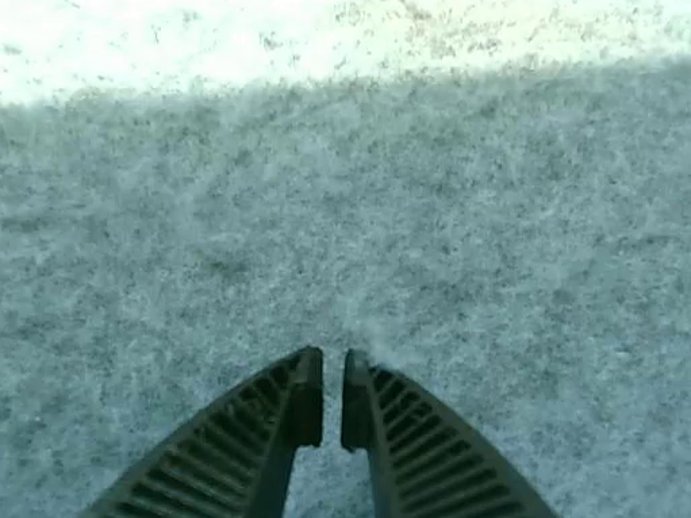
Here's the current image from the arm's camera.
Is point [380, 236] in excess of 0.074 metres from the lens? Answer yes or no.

Yes.

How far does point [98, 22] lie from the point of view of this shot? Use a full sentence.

Point [98, 22] lies at roughly 0.180 metres from the camera.

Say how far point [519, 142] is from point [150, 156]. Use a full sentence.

The vector from point [519, 142] to point [150, 156] has a length of 0.101 metres.

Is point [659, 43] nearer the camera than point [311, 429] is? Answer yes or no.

No.

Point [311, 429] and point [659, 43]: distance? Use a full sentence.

The distance from point [311, 429] to point [659, 43] is 0.146 metres.

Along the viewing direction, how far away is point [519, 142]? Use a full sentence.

The distance between the lens and point [519, 142] is 0.165 metres.

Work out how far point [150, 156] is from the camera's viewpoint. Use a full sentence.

Looking through the camera, point [150, 156] is about 0.167 metres away.

